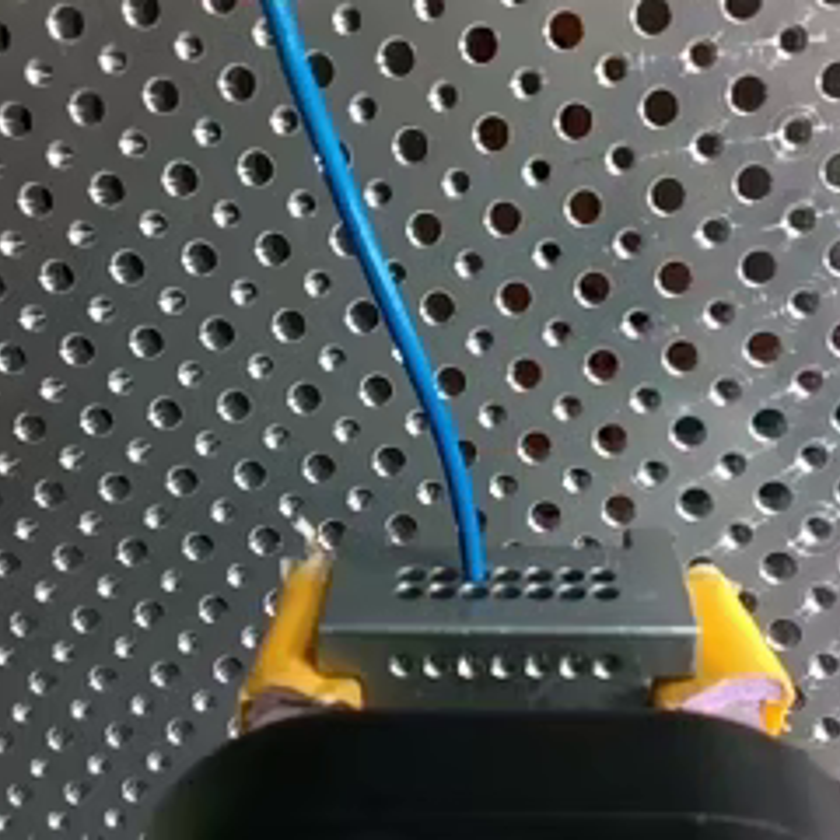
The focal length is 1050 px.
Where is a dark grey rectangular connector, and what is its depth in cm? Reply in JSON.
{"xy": [554, 638], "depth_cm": 11.4}
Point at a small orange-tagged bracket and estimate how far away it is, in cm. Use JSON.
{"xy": [736, 656], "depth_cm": 11.7}
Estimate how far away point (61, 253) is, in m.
0.278
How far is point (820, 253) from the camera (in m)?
0.254
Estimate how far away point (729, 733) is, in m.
0.083
